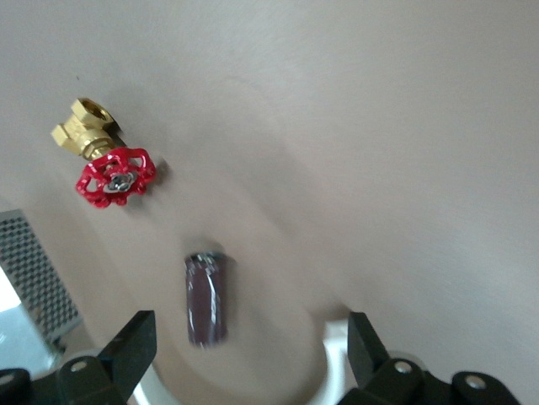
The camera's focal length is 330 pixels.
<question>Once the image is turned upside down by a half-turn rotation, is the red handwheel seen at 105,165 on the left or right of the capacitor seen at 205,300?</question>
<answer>right</answer>
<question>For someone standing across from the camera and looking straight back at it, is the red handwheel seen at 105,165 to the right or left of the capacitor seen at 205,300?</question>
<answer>right</answer>
